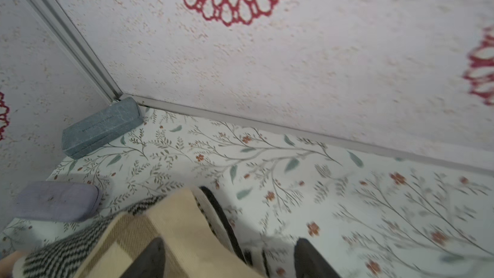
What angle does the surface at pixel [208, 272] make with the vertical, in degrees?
74
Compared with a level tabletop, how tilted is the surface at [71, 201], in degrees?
11
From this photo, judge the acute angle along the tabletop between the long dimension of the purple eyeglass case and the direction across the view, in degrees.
2
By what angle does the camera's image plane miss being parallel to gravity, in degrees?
54
